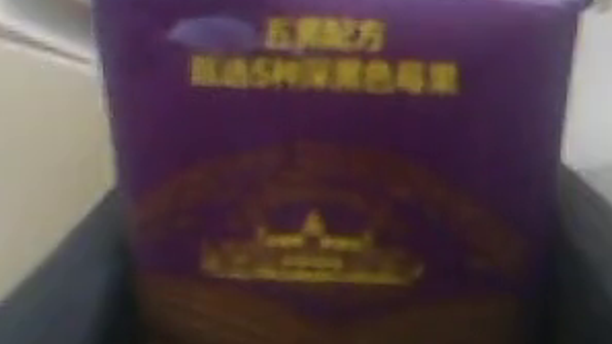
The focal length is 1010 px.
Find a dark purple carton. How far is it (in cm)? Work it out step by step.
Position in the image: (332, 211)
Endpoints: (132, 267), (542, 267)
Size in pixels = 542 - 132 = 410 px
True size ≈ 4.0 cm
Depth = focal length × true size / size in pixels = 1010 × 4.0 / 410 = 9.9 cm
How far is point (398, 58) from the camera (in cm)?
9.2
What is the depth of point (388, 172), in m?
0.095
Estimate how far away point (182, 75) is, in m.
0.094
